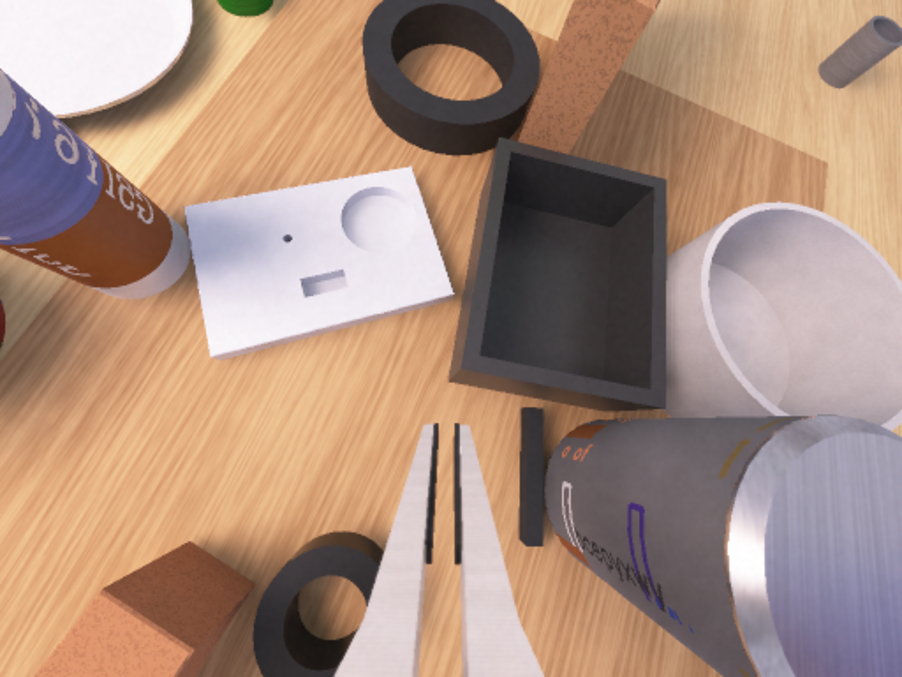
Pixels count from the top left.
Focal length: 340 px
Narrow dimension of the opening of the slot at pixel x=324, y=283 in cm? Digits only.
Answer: 1
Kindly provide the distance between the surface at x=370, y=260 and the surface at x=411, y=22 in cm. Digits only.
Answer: 16
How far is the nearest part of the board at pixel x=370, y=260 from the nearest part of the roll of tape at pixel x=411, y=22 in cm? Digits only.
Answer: 2
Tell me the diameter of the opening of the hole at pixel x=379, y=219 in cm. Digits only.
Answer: 4
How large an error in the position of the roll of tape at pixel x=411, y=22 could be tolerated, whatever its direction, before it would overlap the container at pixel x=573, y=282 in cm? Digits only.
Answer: 3
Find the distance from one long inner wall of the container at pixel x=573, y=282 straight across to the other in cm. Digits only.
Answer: 8
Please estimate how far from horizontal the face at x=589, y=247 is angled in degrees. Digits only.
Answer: 0
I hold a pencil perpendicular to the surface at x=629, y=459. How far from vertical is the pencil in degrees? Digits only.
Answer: 90
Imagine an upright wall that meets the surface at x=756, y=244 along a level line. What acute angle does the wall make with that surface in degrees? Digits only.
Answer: 0
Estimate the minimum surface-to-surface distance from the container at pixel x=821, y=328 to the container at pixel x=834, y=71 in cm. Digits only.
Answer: 22
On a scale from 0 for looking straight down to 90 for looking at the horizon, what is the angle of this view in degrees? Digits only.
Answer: 16
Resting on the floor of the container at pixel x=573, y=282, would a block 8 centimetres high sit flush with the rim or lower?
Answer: No.
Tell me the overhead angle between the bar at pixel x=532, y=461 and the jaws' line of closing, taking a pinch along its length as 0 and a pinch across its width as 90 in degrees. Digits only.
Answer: 87
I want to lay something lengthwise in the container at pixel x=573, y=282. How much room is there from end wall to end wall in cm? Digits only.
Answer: 11
